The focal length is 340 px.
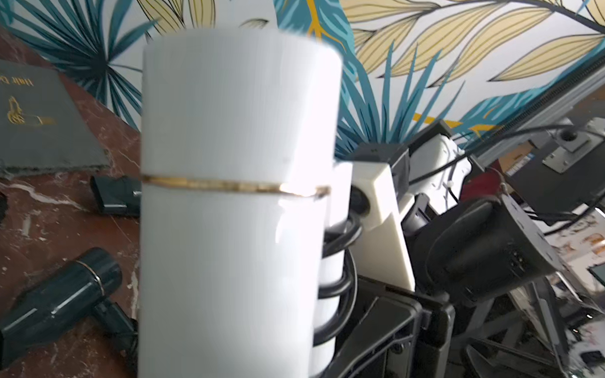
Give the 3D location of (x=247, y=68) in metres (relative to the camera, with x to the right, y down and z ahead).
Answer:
(-0.014, -0.027, 0.083)

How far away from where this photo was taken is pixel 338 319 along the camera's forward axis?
0.158m

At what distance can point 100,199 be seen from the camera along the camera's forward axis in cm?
48.3

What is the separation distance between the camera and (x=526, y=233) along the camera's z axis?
0.243 meters

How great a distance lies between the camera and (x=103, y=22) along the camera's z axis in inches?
26.15

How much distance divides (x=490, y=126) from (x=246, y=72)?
859mm

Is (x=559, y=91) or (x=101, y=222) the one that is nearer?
(x=101, y=222)

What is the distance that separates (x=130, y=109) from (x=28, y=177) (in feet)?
1.146

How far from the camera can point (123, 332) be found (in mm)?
381

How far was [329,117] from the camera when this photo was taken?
3.98 inches

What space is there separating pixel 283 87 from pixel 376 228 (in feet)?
0.454

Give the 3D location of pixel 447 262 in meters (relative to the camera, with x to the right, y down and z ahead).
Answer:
(0.101, 0.051, 0.266)

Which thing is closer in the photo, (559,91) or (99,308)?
(99,308)

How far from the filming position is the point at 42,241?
0.407 meters

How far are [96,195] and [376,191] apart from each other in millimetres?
476

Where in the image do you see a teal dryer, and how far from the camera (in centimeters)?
(57,306), 31.9 centimeters

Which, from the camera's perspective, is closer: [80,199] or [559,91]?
[80,199]

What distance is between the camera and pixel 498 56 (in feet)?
2.496
